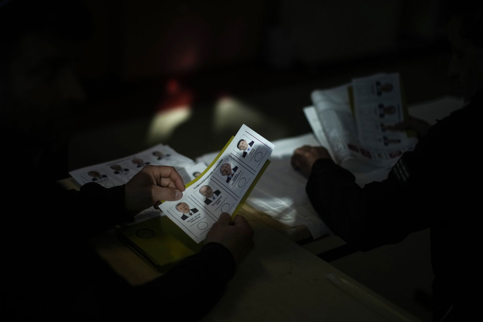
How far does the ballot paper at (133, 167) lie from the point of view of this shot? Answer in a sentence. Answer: From the lens, the ballot paper at (133, 167) is about 132 centimetres away.
